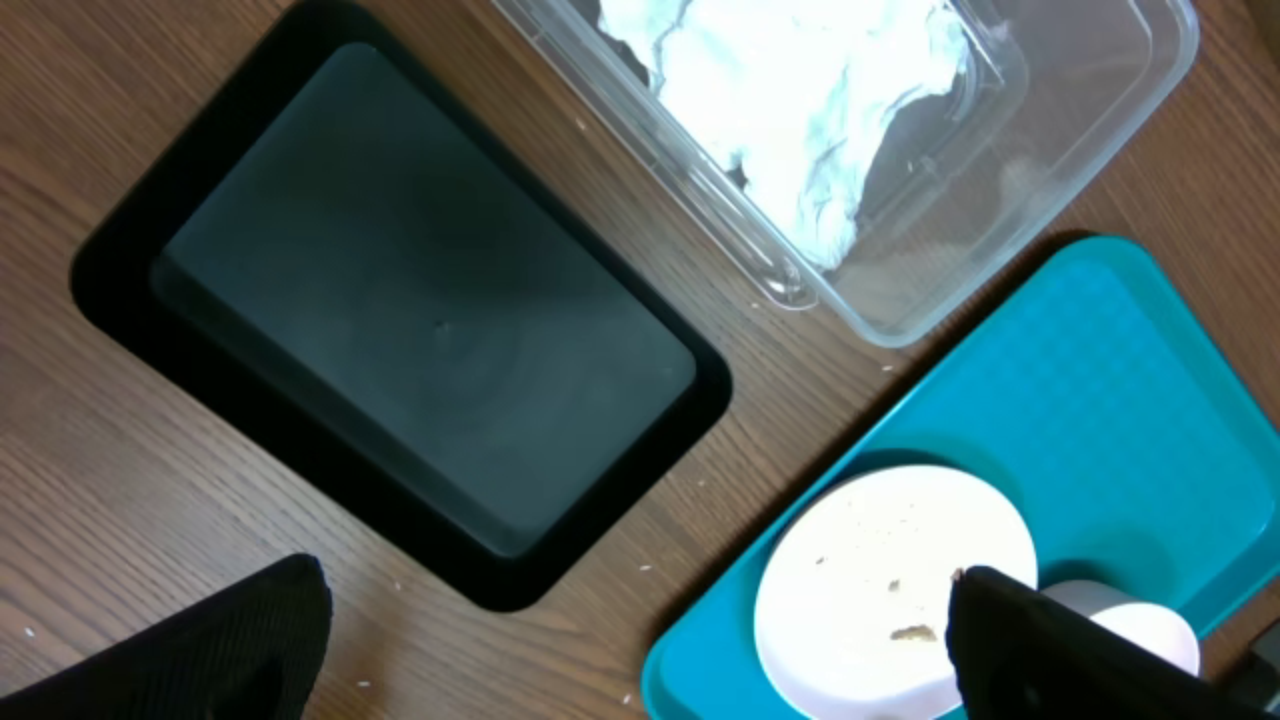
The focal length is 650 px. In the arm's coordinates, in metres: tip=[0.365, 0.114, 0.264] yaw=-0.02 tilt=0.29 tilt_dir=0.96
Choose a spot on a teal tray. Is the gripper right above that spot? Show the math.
Teal tray: at (1087, 403)
Where the gripper would land: (562, 317)
Error right in the image ~ 0.333 m
Error up in the image ~ -0.057 m
Image right, in the arm's axes = (cos(yaw), sin(yaw)) = (cos(-0.02), sin(-0.02)) = (1.000, -0.020)
Image up, in the arm's axes = (-sin(yaw), cos(yaw)) = (0.020, 1.000)
Move = error right * image right + error up * image up = 0.333 * (1.000, -0.020) + (-0.057) * (0.020, 1.000) = (0.332, -0.064) m
Target = tip + move = (0.365, 0.114) + (0.332, -0.064) = (0.697, 0.050) m
Distance to move = sqrt(0.332**2 + (-0.064)**2) = 0.338 m
Lined up (within 0.02 m)? 0.338 >= 0.02, so no
